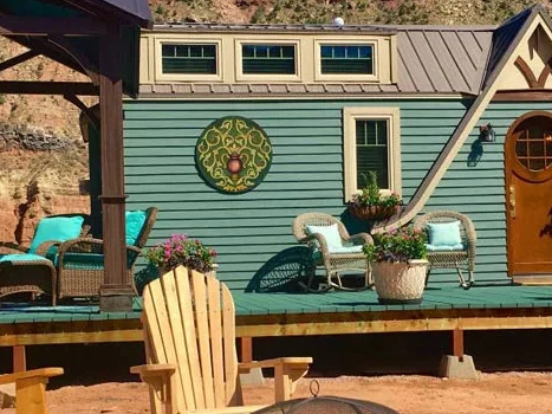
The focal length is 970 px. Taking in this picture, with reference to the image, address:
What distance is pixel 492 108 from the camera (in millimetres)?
12009

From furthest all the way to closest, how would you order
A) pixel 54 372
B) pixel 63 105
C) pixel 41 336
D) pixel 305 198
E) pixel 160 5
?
pixel 160 5 > pixel 63 105 > pixel 305 198 > pixel 41 336 > pixel 54 372

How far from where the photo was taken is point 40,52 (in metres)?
10.0

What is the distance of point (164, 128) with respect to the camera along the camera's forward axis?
444 inches

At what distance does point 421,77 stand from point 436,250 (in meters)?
2.36

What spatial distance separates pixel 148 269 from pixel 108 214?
2.66m

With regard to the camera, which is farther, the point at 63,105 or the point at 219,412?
the point at 63,105

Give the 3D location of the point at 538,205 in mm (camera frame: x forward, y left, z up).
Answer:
(12033, -3241, 20)

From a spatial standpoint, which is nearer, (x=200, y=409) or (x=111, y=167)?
(x=200, y=409)

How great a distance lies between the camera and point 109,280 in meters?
8.51

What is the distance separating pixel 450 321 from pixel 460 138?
3425mm

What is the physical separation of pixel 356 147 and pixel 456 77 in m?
1.60

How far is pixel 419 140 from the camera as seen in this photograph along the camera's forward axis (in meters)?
11.9

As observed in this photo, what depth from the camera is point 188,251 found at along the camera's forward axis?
9.36m

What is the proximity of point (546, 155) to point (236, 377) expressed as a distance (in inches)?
286

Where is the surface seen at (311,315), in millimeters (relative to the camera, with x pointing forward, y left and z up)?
(8630, -315, -963)

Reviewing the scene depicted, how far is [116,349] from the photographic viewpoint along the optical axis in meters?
9.98

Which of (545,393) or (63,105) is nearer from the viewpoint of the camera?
(545,393)

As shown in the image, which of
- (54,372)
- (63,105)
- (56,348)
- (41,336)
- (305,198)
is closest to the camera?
(54,372)

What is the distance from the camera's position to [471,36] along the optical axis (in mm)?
12824

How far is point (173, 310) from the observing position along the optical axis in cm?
588

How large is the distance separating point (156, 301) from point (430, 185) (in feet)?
20.9

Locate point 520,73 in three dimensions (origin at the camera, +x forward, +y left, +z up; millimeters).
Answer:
(12021, -2997, 1624)
